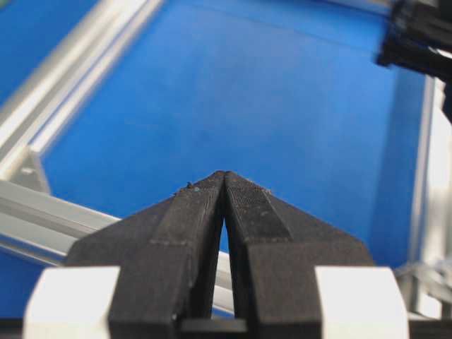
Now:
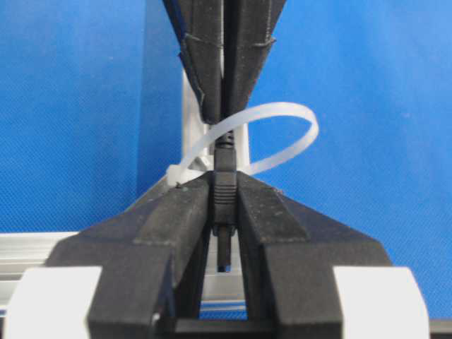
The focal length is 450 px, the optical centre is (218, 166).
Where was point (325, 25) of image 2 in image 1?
out of view
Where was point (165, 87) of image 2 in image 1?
[394, 202]
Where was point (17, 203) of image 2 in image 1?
hidden
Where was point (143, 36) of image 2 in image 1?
[380, 157]
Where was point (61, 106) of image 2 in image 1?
[311, 192]
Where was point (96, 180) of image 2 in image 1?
hidden
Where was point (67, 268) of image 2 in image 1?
on the gripper
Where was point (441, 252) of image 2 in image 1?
out of view
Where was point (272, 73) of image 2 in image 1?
out of view
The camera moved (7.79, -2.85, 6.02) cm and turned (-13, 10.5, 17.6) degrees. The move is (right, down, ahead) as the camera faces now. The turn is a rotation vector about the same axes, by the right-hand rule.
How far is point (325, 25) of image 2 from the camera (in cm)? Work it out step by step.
Same point in image 1: out of view, so can't triangulate
Depth by eye: about 25.9 cm
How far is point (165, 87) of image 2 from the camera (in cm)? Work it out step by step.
Same point in image 1: (394, 202)
Lens distortion: small
Corrected for the turn = (394, 202) rotated by (13, -10.5, -17.6) degrees = (295, 60)
Shift in x = 295 - 165 = 130 px
Pixels from centre = 295 - 218 = 77 px
Depth = (focal length * move right - pixels from centre * move ahead) / shift = (450 * 7.79 - 77 * 6.02) / 130 = (3505.5 - 463.54) / 130 = 3041.96 / 130 = 23.4 cm
